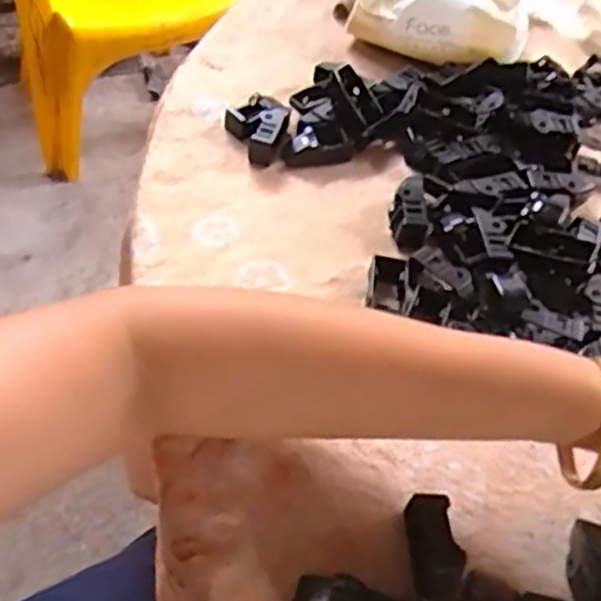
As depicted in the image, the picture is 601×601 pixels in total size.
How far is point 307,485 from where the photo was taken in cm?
36.8

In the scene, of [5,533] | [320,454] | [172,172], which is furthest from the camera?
[5,533]

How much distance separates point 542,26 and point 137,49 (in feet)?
3.060

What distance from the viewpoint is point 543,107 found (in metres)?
0.533

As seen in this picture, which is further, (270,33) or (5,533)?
(5,533)

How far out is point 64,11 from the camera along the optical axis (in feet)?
4.459

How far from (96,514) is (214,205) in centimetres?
77.0

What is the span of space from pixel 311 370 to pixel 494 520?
0.434ft

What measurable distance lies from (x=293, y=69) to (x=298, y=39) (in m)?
0.043

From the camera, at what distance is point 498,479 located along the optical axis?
38.5 centimetres

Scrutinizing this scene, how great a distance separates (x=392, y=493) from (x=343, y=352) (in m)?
0.098

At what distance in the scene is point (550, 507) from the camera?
379 millimetres

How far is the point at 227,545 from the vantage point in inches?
13.62

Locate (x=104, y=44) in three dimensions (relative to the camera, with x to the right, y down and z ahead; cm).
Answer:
(-38.0, -49.6, 131.8)

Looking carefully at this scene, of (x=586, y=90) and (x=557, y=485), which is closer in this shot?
(x=557, y=485)

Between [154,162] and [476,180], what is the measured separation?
224 mm

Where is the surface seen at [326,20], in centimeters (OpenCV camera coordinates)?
(2.3, -25.4, 63.0)

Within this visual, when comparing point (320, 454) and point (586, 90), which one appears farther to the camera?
point (586, 90)

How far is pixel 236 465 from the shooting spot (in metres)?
0.368

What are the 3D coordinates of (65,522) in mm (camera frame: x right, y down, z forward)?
(-355, 333, 1071)

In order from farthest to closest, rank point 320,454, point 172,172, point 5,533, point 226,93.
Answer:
point 5,533, point 226,93, point 172,172, point 320,454

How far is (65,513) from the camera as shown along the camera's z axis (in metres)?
1.084

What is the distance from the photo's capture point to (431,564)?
339mm
